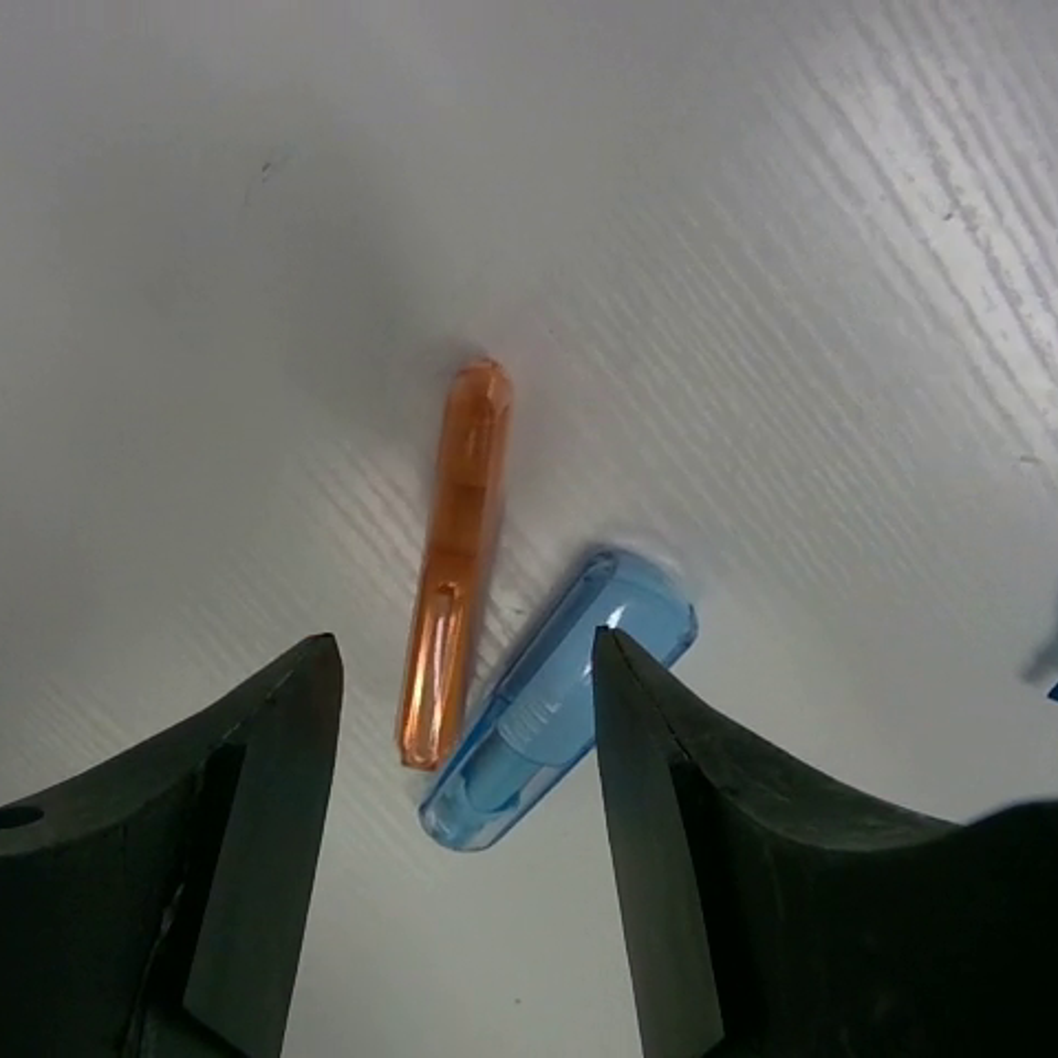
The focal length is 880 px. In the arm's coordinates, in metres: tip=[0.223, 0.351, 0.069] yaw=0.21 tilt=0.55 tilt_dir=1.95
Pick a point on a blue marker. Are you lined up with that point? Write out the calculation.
Blue marker: pixel (532, 732)
Where the gripper would land: (485, 583)
Error right in the image ≈ 0.010 m
Error up in the image ≈ -0.035 m
Image right, in the arm's axes = (cos(yaw), sin(yaw)) = (cos(0.21), sin(0.21)) = (0.978, 0.208)
Image up, in the arm's axes = (-sin(yaw), cos(yaw)) = (-0.208, 0.978)
Move = error right × image right + error up × image up = 0.010 × (0.978, 0.208) + (-0.035) × (-0.208, 0.978) = (0.017, -0.032) m
Goal = tip + move = (0.223, 0.351) + (0.017, -0.032) = (0.240, 0.319) m
Distance to move = √(0.017² + (-0.032)²) = 0.036 m
Lined up (within 0.02 m)? 0.036 ≥ 0.02, so no
